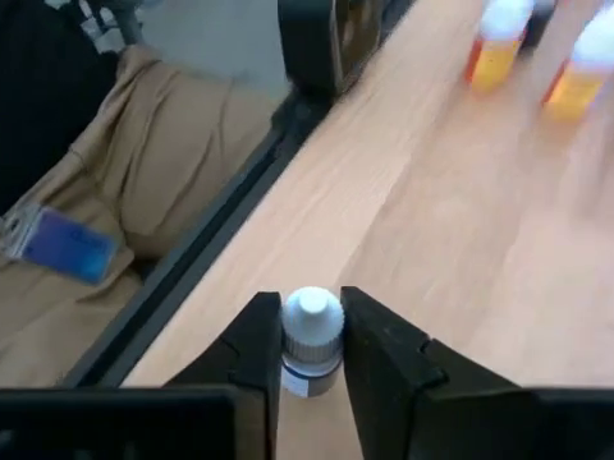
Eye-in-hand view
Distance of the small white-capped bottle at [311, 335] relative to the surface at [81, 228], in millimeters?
442
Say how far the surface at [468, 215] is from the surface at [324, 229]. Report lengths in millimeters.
55
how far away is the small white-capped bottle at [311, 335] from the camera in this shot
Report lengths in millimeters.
95
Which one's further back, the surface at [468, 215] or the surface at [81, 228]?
surface at [81, 228]
